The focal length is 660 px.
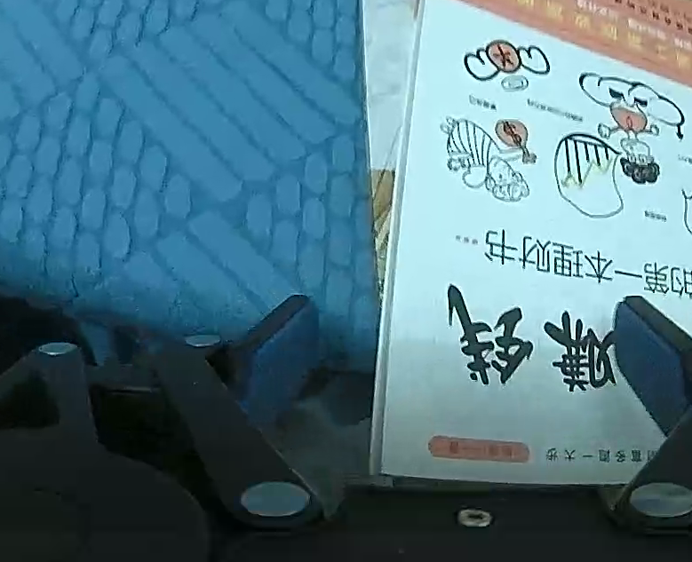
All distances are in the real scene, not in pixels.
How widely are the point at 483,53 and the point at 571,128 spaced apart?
4.4cm

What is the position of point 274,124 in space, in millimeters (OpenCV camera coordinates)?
(-26, -53, 232)

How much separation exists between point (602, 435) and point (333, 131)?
0.14m

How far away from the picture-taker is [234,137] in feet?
0.75

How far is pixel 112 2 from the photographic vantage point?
229 mm

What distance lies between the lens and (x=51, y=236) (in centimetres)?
20.5

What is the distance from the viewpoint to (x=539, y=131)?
238 mm

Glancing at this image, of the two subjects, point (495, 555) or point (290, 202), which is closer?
point (495, 555)

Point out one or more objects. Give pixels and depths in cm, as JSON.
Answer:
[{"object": "white book", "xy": [563, 191], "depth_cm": 23.3}]

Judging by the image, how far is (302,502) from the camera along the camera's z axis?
2.72 inches

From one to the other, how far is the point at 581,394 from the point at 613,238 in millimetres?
63

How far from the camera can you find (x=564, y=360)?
206mm

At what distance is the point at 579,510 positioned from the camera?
0.07m

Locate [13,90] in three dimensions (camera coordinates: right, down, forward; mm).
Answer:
(-118, -61, 212)

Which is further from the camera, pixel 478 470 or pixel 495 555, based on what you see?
pixel 478 470

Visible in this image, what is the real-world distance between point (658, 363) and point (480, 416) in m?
0.07

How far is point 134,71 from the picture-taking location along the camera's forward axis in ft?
0.74

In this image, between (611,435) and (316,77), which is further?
(316,77)
